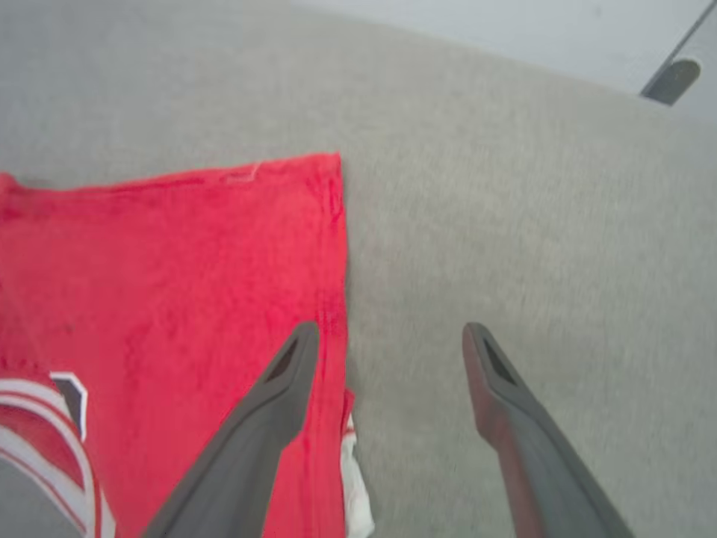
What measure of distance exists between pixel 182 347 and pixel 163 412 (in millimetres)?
38

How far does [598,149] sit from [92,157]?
392mm

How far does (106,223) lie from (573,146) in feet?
1.13

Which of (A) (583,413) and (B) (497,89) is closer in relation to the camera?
(A) (583,413)

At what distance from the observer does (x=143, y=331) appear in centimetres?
23.0

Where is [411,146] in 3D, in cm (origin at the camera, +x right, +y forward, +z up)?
(4.1, 28.7, 9.3)

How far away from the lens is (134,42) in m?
0.35

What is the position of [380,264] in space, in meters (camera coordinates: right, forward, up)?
(0.015, 0.248, 0.003)

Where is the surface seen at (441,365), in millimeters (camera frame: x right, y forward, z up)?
(51, 222, -59)

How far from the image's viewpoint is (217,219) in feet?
0.83

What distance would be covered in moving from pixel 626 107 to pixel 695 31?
0.20 metres

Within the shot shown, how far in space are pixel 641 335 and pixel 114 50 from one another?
0.48 meters

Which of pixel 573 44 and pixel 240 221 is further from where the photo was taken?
pixel 573 44

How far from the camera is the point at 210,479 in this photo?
59 millimetres

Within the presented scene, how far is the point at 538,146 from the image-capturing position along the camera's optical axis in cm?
28.8

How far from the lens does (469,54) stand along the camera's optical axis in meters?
0.34

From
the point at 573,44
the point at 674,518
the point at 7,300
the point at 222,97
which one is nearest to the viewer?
the point at 674,518

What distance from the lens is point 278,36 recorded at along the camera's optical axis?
352 mm

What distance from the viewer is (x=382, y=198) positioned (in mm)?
268

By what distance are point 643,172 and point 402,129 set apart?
0.19 meters

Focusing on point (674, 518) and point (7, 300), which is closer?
point (674, 518)

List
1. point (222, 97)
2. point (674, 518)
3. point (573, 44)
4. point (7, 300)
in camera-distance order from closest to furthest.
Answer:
point (674, 518) < point (7, 300) < point (222, 97) < point (573, 44)

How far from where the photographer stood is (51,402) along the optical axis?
0.22 m
